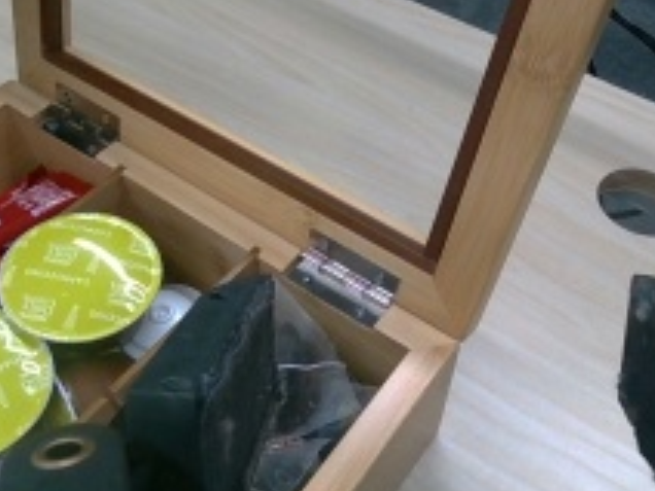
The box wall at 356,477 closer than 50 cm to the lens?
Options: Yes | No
Yes
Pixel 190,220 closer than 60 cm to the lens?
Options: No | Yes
Yes
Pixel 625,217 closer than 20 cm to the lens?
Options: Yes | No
No
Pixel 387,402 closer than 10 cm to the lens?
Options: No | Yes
No
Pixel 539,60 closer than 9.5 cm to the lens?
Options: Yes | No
No
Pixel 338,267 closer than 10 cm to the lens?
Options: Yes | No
No
